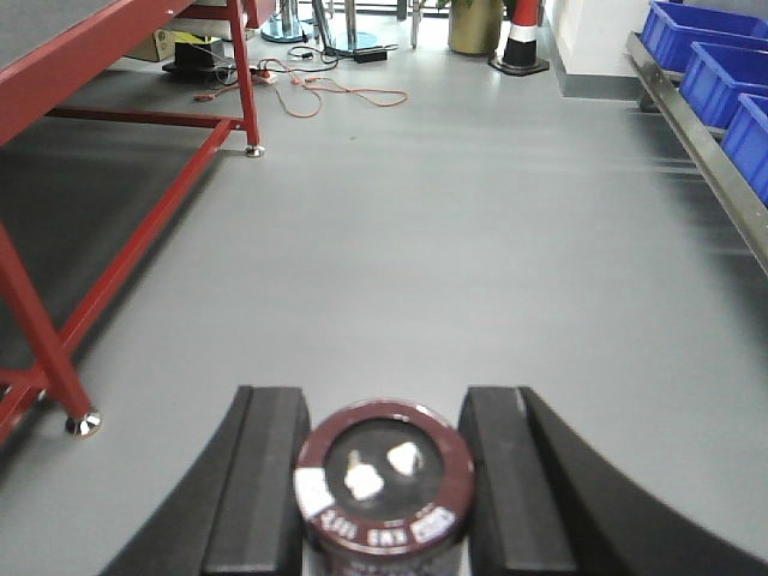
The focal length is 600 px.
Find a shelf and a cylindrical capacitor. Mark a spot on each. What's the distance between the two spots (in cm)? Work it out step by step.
Shelf: pixel (708, 157), depth ~ 174.0 cm
Cylindrical capacitor: pixel (384, 481), depth ~ 10.7 cm
Offset in the image plane ~ 99.8 cm
Depth offset = 174.0 - 10.7 = 163.3 cm
Total distance = sqrt(offset in the image plane**2 + depth offset**2) = sqrt(99.8**2 + 163.3**2) = 191.4 cm
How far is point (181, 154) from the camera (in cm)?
238.1
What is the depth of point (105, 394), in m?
1.44
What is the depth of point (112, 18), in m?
1.33
